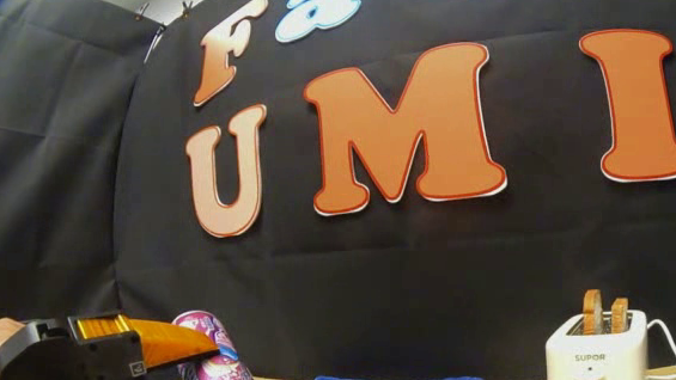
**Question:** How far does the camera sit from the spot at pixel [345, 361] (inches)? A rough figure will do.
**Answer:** Around 28 in.

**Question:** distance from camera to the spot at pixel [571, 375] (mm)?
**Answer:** About 316 mm.

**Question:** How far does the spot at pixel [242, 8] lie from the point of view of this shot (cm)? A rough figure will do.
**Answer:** Looks like 105 cm.

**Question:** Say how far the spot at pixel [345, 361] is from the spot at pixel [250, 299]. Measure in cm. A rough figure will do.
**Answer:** That's roughly 27 cm.

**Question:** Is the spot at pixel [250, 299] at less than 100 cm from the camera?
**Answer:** yes

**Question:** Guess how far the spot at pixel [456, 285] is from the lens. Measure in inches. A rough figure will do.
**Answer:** The depth is 24 in.

